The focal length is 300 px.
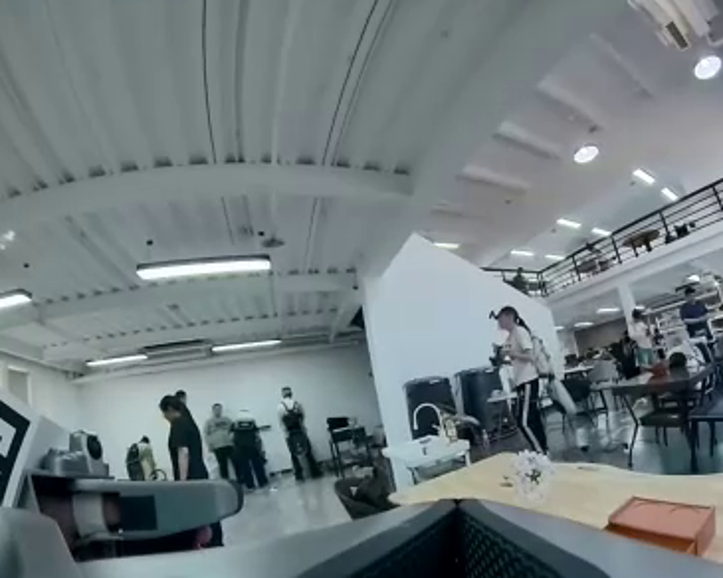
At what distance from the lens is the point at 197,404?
5.532 m

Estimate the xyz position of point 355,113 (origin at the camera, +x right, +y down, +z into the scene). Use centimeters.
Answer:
(-8.4, -105.7, 181.7)

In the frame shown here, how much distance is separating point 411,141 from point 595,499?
2269 mm

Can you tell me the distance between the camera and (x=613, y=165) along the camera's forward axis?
5092 millimetres

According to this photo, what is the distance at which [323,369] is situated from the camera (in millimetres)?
5926

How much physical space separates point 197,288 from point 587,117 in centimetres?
751.6

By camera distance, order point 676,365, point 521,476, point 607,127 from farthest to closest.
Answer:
point 607,127 > point 676,365 > point 521,476

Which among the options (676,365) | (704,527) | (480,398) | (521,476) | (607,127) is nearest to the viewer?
(704,527)

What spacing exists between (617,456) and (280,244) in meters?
3.229

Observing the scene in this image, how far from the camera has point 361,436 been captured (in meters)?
4.175

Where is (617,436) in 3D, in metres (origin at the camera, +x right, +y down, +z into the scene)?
(2.459, 1.403, 1.977)

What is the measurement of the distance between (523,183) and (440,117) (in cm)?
681.7

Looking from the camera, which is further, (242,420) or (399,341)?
(242,420)

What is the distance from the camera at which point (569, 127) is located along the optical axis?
17.356ft

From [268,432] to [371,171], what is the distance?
511.3 centimetres

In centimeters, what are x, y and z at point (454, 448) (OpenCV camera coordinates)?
(59.2, 109.0, 179.4)

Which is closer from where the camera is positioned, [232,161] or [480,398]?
[232,161]

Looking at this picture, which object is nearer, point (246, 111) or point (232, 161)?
point (246, 111)

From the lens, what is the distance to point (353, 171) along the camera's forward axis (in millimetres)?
2255

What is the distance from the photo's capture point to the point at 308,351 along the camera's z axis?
6.027 m

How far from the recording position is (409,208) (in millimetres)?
2407

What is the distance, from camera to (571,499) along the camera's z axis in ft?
2.201

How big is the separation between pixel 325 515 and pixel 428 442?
78.69 inches
